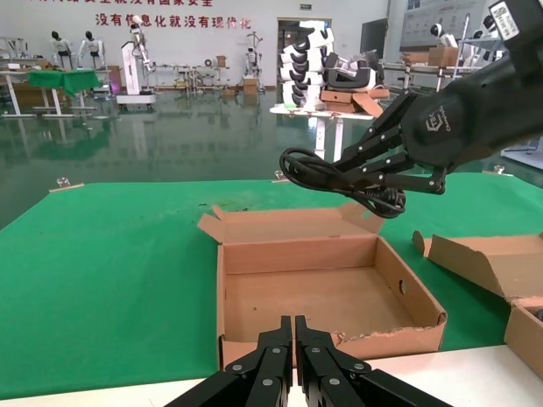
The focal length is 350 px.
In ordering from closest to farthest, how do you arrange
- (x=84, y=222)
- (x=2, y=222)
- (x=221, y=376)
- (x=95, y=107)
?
1. (x=221, y=376)
2. (x=84, y=222)
3. (x=2, y=222)
4. (x=95, y=107)

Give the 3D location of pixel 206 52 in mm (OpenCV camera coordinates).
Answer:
(-1153, -2676, 6005)

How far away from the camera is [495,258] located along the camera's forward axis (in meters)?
0.554

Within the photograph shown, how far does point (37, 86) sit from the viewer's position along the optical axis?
4.308 m

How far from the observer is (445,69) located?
4530mm

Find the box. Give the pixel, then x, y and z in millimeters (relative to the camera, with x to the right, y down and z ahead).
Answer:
(327, 293), at (78, 127, 484)

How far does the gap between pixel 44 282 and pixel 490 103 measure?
588mm

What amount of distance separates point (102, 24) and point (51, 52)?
3.165 ft

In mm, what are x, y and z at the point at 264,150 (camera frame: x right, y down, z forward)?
(-79, -552, 3618)

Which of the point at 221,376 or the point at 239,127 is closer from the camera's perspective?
the point at 221,376

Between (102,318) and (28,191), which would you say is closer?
(102,318)

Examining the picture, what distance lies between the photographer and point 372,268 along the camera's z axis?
0.546 metres

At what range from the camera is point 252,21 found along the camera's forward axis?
5.917 metres

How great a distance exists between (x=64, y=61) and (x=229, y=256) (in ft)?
21.272

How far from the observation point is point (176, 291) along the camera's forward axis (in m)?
0.488

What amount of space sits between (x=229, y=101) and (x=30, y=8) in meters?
3.459

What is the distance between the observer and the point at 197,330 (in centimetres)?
41.9

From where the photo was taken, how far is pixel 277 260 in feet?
1.727

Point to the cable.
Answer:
(336, 173)
